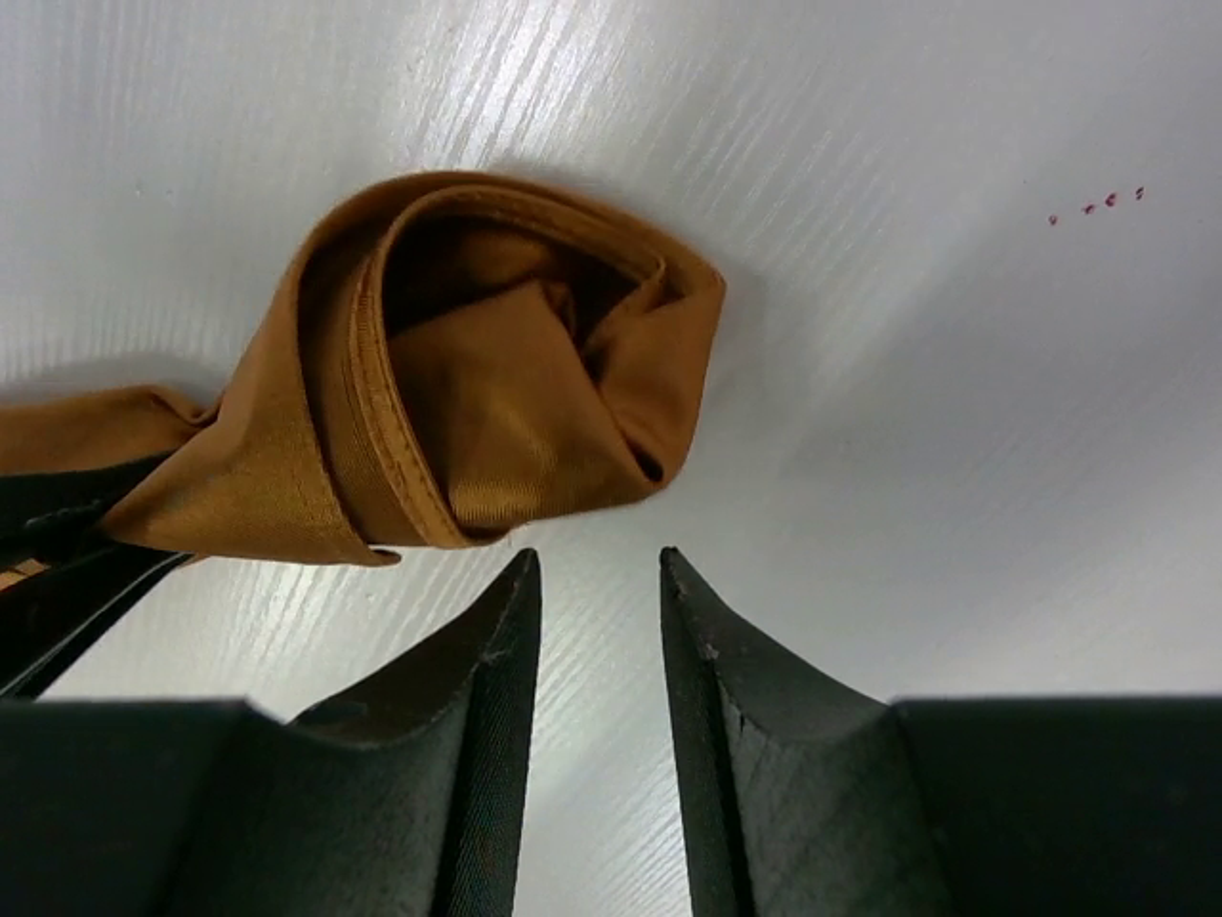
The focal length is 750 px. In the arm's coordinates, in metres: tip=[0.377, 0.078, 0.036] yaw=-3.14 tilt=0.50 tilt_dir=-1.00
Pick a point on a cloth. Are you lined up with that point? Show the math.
Cloth: pixel (472, 363)
Spot straight below the gripper: (632, 498)
Offset right in the image ≈ -0.023 m
Offset up in the image ≈ 0.040 m
Image right, in the arm's axes = (cos(yaw), sin(yaw)) = (cos(-3.14), sin(-3.14)) = (-1.000, -0.002)
Image up, in the arm's axes = (-sin(yaw), cos(yaw)) = (0.002, -1.000)
Move = offset right * image right + offset up * image up = -0.023 * (-1.000, -0.002) + 0.040 * (0.002, -1.000) = (0.023, -0.040) m
New position = tip + move = (0.377, 0.078) + (0.023, -0.040) = (0.400, 0.038) m
Distance to move = sqrt(0.023^2 + (-0.040)^2) = 0.046 m
Lined up (within 0.02 m)? 0.046 >= 0.02, so no
